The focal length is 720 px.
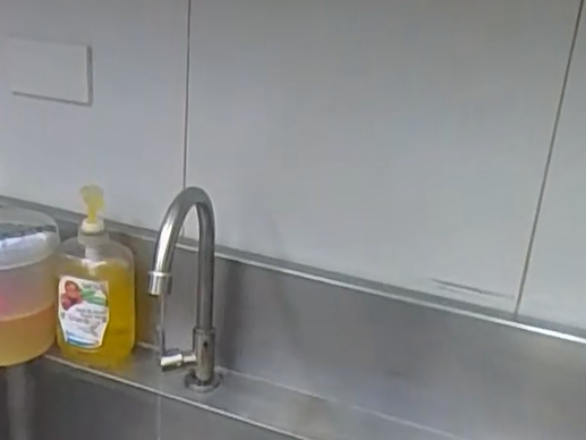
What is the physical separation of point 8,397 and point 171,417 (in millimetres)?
235

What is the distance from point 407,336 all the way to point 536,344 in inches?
5.20

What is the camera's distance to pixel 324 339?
82.2 cm

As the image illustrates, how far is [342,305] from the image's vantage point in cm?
79.0

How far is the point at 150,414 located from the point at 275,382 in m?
0.156

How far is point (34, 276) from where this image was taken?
850 millimetres

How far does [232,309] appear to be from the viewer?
0.859 metres

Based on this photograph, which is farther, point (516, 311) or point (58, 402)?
point (58, 402)

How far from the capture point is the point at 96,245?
2.739 ft

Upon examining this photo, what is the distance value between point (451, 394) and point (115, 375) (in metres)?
0.390

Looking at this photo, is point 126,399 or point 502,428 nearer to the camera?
point 502,428

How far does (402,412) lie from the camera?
80.8cm

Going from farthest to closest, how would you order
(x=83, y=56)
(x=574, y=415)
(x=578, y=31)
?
(x=83, y=56), (x=574, y=415), (x=578, y=31)

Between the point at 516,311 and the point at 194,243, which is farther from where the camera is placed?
the point at 194,243

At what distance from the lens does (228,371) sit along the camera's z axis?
86.7 cm

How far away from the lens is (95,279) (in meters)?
0.827

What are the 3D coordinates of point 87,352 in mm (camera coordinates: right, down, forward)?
(-247, 159, 859)

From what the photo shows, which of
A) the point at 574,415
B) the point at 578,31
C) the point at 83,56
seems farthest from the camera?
the point at 83,56

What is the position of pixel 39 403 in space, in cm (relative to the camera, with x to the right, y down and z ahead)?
(-32.7, 23.6, 92.0)

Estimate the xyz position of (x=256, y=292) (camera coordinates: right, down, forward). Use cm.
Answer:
(-4.2, 8.3, 83.1)

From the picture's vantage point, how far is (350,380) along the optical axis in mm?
827

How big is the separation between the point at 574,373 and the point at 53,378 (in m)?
0.604

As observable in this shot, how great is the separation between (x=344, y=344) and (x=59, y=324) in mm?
341
